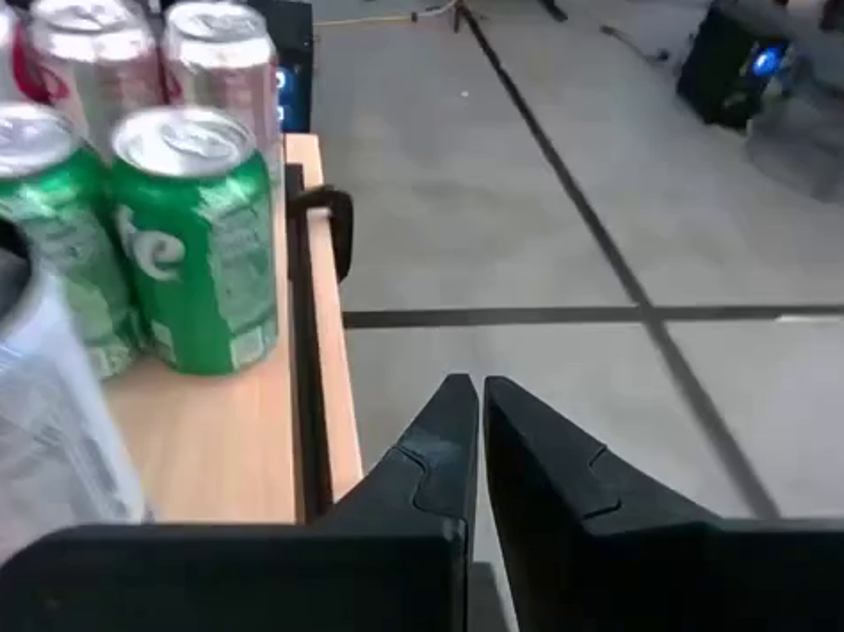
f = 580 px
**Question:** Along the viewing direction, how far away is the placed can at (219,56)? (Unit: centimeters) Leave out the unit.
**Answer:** 31.8

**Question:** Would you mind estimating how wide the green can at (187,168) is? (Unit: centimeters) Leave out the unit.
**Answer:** 5.8

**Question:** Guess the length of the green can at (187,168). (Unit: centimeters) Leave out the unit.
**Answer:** 12.3

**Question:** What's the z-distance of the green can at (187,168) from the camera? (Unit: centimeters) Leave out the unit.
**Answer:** 22.5

